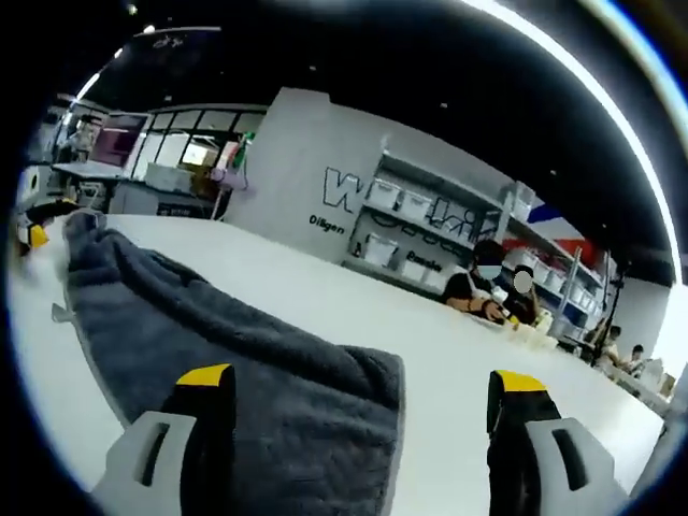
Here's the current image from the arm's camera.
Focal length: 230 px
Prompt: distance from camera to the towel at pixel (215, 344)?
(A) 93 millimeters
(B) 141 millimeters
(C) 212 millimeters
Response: C

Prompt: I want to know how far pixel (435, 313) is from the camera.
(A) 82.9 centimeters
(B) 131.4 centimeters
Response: A

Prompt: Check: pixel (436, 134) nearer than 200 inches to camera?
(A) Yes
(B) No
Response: A

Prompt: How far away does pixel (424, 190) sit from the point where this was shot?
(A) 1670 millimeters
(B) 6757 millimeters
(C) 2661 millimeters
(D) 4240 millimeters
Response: C

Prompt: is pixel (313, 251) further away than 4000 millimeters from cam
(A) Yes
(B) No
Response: B

